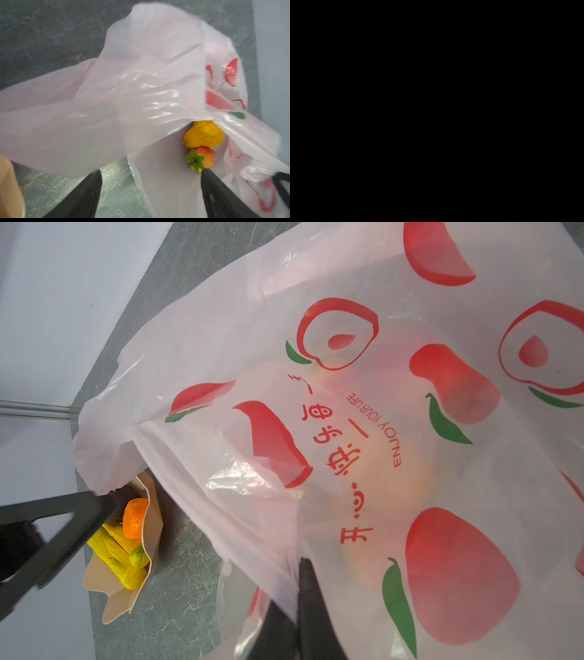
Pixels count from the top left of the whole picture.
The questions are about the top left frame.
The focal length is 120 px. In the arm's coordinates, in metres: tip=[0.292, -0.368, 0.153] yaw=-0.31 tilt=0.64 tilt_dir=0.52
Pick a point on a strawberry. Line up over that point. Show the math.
Strawberry: at (201, 158)
Going straight down, the gripper lands at: (112, 137)
Error right in the image ≈ 0.169 m
Error up in the image ≈ -0.050 m
Image right, in the arm's axes = (cos(yaw), sin(yaw)) = (cos(-0.31), sin(-0.31)) = (0.952, -0.305)
Image up, in the arm's axes = (-sin(yaw), cos(yaw)) = (0.305, 0.952)
Move = error right × image right + error up × image up = 0.169 × (0.952, -0.305) + (-0.050) × (0.305, 0.952) = (0.146, -0.099) m
New position = tip + move = (0.292, -0.368) + (0.146, -0.099) = (0.438, -0.467) m
Length of the move = √(0.146² + (-0.099)²) = 0.176 m
Lined up already (within 0.02 m)? 0.176 ≥ 0.02, so no
